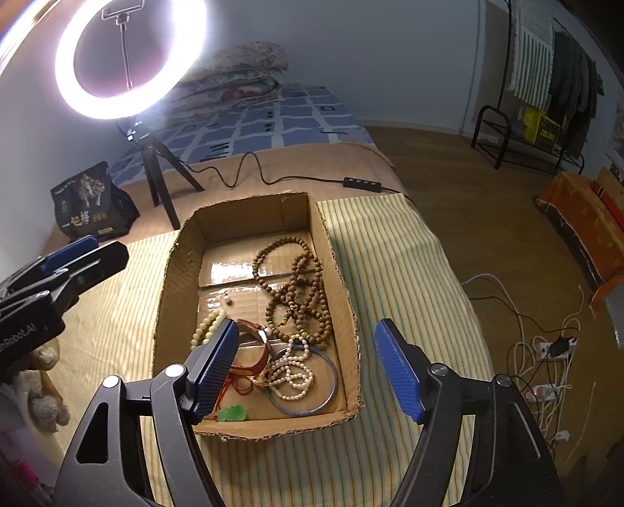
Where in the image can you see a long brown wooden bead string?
(308, 296)

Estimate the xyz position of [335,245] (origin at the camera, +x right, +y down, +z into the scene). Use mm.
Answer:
(38, -18, 317)

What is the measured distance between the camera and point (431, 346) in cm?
22.4

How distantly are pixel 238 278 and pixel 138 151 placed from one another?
921 mm

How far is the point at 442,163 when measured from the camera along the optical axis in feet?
3.76

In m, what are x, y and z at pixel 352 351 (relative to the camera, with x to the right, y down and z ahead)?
(0.037, 0.074, 0.181)

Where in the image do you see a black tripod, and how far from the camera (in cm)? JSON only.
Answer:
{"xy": [156, 176], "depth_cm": 33.0}

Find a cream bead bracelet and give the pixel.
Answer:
(207,326)

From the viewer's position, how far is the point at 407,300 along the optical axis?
26.2 centimetres

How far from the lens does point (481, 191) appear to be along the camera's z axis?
0.97 metres

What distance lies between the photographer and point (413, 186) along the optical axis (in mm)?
992

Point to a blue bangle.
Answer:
(332, 382)

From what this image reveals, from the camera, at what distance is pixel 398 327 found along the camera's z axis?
9.51 inches

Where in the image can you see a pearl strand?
(291,374)

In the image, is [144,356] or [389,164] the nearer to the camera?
[144,356]

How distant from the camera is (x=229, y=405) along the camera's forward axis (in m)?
0.19

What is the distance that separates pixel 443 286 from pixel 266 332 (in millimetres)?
223

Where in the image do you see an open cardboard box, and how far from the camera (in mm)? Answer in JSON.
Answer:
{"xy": [250, 218], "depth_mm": 315}

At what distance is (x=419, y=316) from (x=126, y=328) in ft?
1.22

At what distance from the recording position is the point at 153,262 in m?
0.32

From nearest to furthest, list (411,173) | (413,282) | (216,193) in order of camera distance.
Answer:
(413,282), (216,193), (411,173)

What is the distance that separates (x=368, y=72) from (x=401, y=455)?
176.2cm
